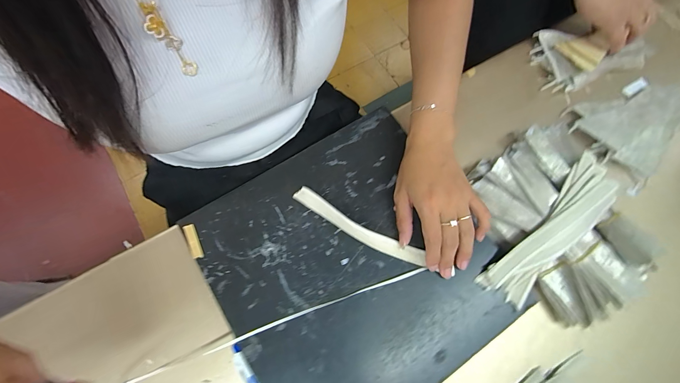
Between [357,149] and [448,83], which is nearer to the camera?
[448,83]

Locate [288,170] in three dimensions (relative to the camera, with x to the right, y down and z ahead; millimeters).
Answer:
(-65, -27, 364)

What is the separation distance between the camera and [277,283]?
324 mm

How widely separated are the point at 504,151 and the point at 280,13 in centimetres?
35.1

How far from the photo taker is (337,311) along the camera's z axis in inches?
12.47

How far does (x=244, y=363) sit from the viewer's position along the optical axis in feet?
1.025

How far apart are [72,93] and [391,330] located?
1.076 ft

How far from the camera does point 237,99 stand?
224mm

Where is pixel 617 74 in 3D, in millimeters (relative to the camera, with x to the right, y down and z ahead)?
(435, -183, 452)

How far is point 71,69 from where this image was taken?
15.7 centimetres

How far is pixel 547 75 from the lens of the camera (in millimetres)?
433

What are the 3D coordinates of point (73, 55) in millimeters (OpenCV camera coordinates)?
(-142, -72, 153)

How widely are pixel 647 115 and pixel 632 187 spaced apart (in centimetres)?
10.8

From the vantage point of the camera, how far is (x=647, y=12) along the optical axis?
393 mm

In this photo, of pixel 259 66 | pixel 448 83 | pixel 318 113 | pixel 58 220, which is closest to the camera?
pixel 259 66

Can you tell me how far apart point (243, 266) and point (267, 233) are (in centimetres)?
4.6

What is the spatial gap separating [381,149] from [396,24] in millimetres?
1187

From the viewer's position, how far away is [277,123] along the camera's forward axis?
0.348m

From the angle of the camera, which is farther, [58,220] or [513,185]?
[58,220]

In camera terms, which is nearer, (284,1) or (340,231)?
(284,1)

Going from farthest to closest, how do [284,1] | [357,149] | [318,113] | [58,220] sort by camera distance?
[58,220]
[318,113]
[357,149]
[284,1]

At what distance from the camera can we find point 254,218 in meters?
0.345

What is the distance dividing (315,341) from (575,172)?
0.371 metres
